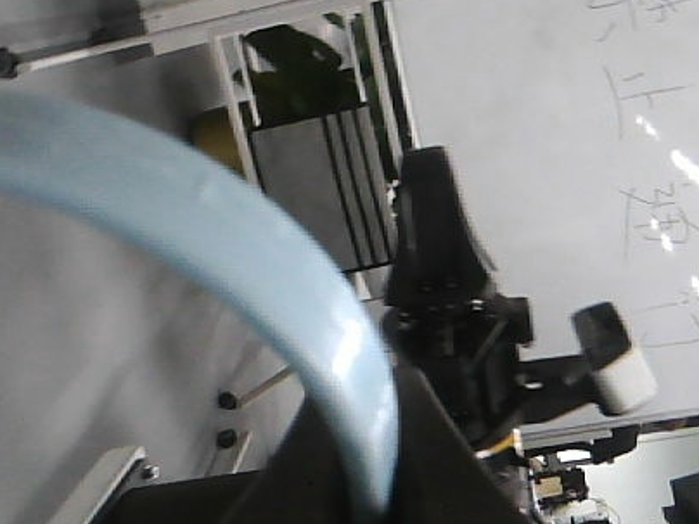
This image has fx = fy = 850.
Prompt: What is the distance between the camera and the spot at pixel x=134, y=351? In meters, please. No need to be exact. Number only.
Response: 2.2

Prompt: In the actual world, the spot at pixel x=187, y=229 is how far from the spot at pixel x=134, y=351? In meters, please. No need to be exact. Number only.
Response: 2.2

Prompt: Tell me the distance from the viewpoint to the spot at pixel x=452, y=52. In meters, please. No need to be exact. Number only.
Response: 1.9

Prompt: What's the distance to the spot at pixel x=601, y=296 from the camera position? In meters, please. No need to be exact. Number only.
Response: 2.1

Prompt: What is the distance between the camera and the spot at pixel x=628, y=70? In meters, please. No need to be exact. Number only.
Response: 1.9

